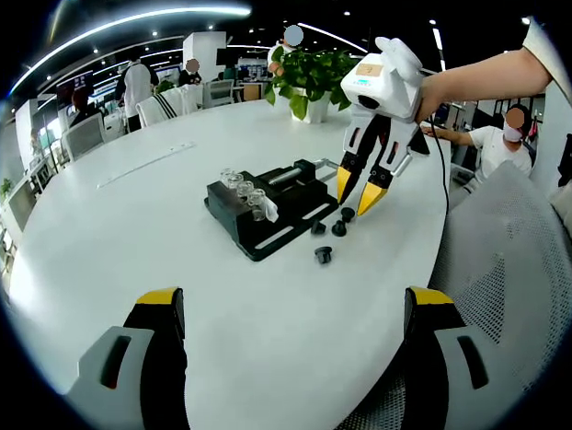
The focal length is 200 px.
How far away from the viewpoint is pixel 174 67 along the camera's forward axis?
3415 mm

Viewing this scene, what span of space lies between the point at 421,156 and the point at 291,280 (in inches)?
22.48

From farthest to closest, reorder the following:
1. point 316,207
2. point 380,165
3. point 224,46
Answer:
point 224,46
point 316,207
point 380,165

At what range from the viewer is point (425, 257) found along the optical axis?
0.646 feet

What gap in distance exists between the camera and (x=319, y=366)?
116mm

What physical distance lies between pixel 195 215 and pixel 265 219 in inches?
4.38

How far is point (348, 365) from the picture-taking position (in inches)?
4.55

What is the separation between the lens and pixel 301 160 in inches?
11.11

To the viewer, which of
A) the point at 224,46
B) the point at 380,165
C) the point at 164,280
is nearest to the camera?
the point at 164,280

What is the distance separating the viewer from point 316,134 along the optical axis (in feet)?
1.734

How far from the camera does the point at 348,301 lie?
16.2 centimetres

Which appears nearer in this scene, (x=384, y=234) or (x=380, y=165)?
(x=380, y=165)

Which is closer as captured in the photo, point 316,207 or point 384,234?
point 384,234

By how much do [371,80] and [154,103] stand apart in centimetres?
106.4

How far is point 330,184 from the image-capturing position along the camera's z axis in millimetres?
317

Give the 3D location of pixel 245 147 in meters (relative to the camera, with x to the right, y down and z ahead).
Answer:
(-0.097, -0.161, 0.441)

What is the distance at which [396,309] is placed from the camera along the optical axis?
0.493 ft

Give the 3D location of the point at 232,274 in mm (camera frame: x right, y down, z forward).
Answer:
(-54, 60, 183)

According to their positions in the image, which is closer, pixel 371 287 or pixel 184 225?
pixel 371 287

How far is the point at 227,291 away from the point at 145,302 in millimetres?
101

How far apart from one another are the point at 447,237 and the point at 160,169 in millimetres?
572

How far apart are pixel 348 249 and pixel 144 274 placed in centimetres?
23.8

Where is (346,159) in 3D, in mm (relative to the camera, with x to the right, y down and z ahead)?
(76, -70, 230)
